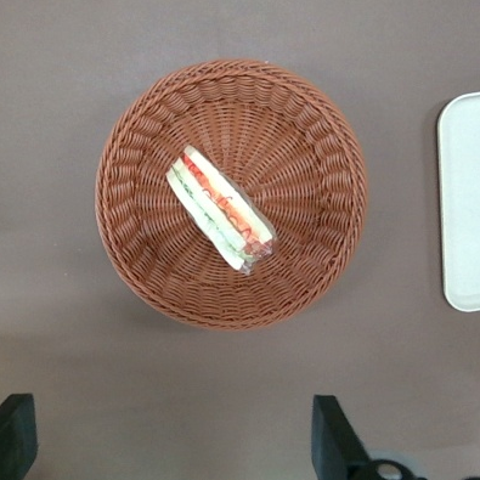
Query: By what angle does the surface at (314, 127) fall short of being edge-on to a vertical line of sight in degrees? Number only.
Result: 27
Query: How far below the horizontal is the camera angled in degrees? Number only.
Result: 76
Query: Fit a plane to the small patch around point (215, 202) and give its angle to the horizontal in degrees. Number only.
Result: 40
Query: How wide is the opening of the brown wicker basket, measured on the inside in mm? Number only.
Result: 271
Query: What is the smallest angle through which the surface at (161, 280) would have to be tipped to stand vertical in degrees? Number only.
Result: 31
